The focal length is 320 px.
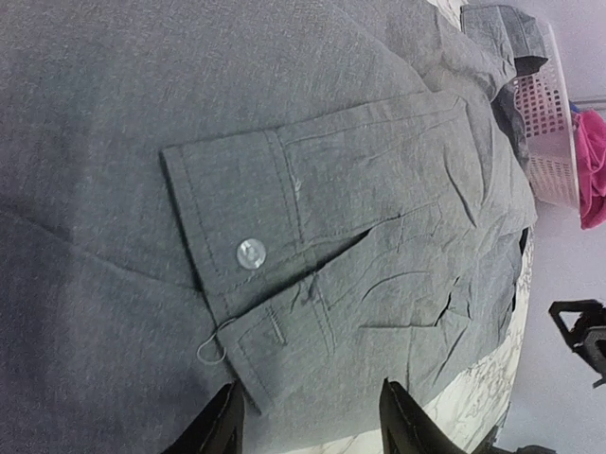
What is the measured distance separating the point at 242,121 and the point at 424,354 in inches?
8.33

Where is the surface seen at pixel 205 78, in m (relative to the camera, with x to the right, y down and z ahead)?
(-0.042, -0.063, 0.115)

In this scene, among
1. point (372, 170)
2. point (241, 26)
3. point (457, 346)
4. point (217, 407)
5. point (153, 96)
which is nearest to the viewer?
point (217, 407)

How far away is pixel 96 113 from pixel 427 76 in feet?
0.739

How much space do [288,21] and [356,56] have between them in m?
0.052

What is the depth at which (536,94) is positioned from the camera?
1.211ft

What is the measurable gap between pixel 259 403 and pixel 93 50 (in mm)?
163

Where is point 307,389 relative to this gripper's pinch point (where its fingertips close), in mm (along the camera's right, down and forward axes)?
(-2, 27, 58)

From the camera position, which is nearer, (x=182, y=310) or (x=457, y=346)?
(x=182, y=310)

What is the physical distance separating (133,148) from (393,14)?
21.4 centimetres

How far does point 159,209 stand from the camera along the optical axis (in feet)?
0.352

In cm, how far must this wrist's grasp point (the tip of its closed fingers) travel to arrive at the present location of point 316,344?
5.9

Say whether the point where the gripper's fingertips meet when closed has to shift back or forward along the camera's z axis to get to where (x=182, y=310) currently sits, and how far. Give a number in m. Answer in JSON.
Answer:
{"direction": "forward", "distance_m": 0.021}

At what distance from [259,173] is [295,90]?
0.161 feet

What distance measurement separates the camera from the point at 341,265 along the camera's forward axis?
0.523 ft

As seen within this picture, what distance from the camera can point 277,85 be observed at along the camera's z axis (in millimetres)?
139

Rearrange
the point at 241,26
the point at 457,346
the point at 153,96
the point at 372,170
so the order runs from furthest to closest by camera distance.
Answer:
1. the point at 457,346
2. the point at 372,170
3. the point at 241,26
4. the point at 153,96

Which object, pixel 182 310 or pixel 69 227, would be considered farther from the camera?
pixel 182 310

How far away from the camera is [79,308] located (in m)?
0.087

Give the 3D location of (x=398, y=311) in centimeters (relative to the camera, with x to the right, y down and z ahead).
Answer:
(6.0, 5.2, 20.4)

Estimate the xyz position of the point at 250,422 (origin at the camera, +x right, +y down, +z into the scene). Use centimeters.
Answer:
(-2.8, 8.9, 13.1)

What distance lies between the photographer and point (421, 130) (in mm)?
193

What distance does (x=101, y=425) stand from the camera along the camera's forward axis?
8.9cm

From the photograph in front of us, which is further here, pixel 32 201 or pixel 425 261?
pixel 425 261

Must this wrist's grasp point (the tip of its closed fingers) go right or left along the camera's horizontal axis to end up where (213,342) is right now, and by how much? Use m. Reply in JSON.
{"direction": "left", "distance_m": 0.040}

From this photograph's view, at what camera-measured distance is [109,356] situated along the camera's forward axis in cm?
9.4

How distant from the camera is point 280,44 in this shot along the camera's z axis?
0.454ft
